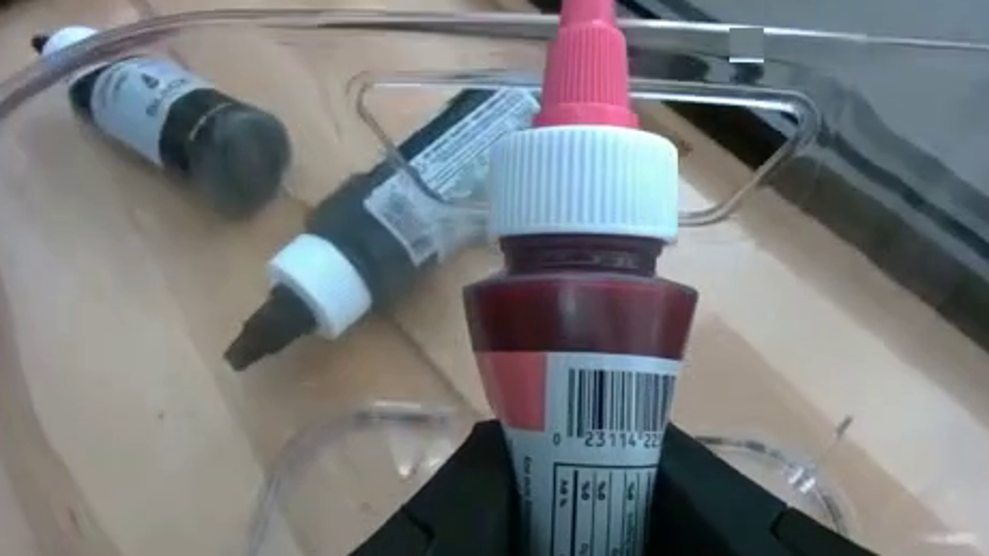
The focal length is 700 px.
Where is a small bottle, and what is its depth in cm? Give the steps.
Location: (215, 140)
Endpoints: (103, 67), (280, 186)
Size in the image = √((280 - 103)² + (186 - 67)²) = 213 px
Real size ≈ 6.7 cm
Depth = focal length × real size / size in the image = 700 × 6.7 / 213 = 22.0 cm
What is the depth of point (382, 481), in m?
0.179
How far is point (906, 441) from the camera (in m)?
0.183
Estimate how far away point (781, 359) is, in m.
0.198
